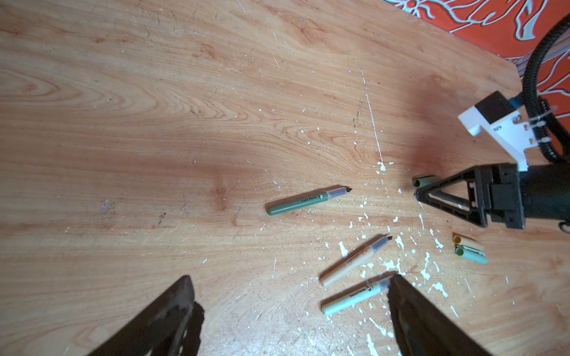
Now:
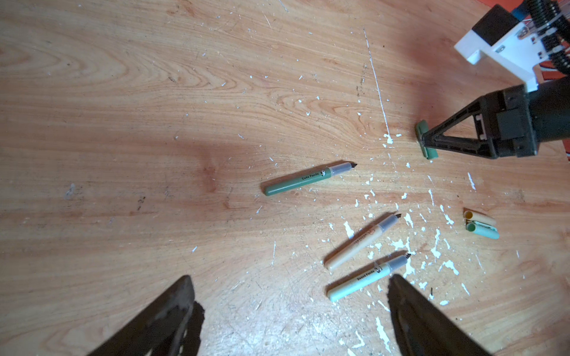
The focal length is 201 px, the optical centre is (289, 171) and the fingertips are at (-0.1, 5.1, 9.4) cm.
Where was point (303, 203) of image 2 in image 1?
[302, 223]
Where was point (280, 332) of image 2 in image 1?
[277, 342]
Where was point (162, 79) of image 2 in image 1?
[185, 111]
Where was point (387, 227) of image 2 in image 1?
[379, 248]
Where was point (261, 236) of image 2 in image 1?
[263, 252]
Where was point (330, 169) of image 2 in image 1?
[327, 193]
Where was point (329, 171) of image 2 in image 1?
[326, 195]
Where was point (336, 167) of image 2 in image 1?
[333, 191]
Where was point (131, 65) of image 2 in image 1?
[160, 99]
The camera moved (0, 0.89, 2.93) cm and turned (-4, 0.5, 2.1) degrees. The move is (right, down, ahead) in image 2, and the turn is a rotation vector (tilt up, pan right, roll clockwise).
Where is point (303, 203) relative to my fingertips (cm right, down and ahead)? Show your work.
In image 1: (302, 223)
Lens distortion: small
Without the rotation = (302, 223) rotated by (4, -0.5, -2.1) degrees = (302, 208)
Parallax in y = 208 - 203 = 5 px, too small to triangulate
Depth by eye: about 22.6 cm
Right of the camera: about 1.5 cm
Down from the camera: about 3.4 cm
Offset = (right, down, depth) - fingertips = (1.5, 3.4, 22.6) - (-0.1, 5.1, 9.4) = (1.6, -1.7, 13.2) cm
Would closing now pinch that exact spot? no
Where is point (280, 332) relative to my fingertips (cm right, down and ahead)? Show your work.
In image 1: (277, 342)
Lens distortion: small, but non-square pixels can throw off triangulation
Depth by eye: about 19.2 cm
Right of the camera: about -0.9 cm
Down from the camera: about 14.5 cm
Offset = (right, down, depth) - fingertips = (-0.9, 14.5, 19.2) - (-0.1, 5.1, 9.4) = (-0.8, 9.4, 9.8) cm
Would closing now pinch that exact spot? no
